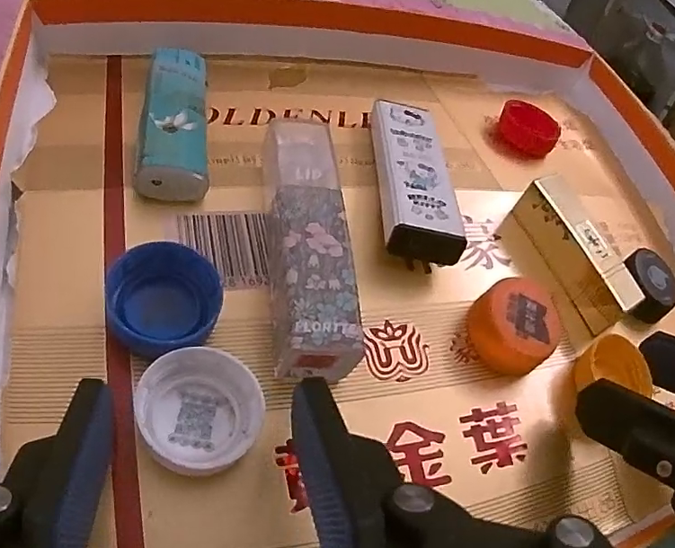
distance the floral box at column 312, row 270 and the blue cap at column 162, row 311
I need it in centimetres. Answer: roughly 4 cm
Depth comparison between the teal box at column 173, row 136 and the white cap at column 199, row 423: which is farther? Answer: the teal box
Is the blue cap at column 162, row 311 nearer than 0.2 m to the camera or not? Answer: yes
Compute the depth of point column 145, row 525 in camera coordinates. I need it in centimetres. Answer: Close to 11 cm.
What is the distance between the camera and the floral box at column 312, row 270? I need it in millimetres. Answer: It's 143 mm away.
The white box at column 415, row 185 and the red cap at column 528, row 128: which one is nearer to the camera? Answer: the white box
